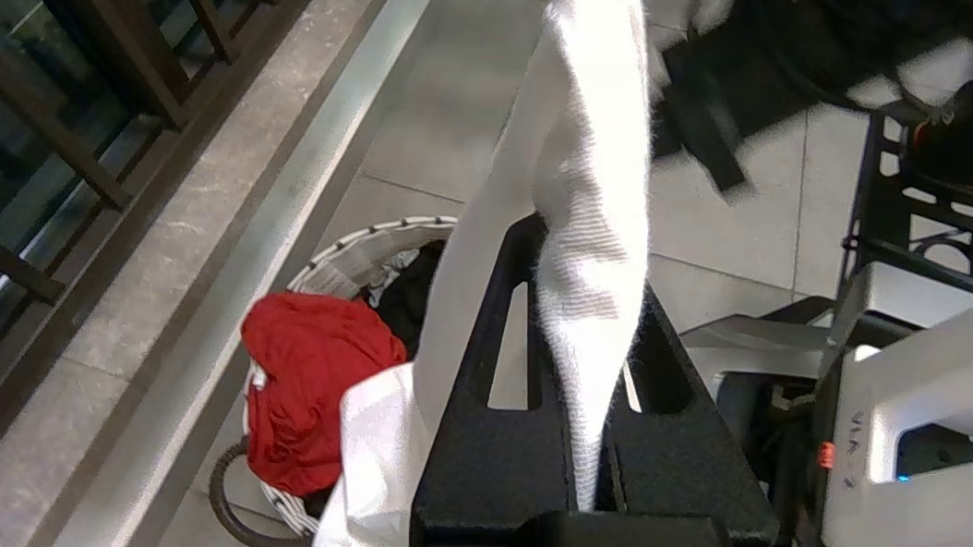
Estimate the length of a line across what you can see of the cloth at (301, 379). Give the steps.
Physical size ≈ 19.4 cm
Edges: (251, 469), (347, 300)
Apparent size = √((347 - 251)² + (469 - 300)²) = 194 px
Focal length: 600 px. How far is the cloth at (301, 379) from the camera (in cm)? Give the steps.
Distance from the camera = focal length · physical size / apparent size = 600 · 19.4 / 194 = 60.0 cm
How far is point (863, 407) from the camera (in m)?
0.475
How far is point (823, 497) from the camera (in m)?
0.480
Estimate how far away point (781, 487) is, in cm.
58.6
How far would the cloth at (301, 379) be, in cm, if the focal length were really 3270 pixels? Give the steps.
Distance from the camera = focal length · physical size / apparent size = 3270 · 19.4 / 194 = 327.0 cm
